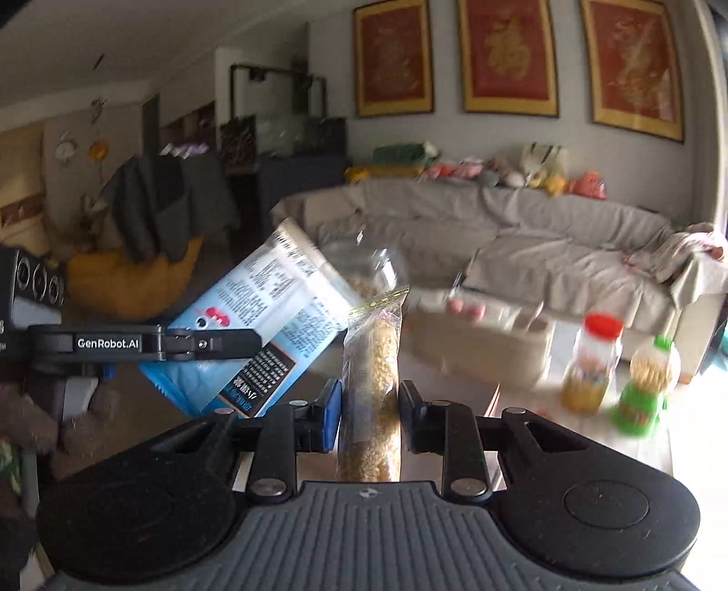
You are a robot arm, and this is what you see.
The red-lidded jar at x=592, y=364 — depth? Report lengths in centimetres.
42.5 centimetres
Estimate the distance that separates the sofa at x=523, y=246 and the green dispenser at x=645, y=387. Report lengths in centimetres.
141.5 centimetres
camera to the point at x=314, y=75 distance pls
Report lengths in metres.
2.425 metres
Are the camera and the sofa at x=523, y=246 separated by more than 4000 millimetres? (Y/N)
N
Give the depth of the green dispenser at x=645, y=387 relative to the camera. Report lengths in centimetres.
36.7 centimetres
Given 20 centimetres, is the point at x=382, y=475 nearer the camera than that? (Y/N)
Y
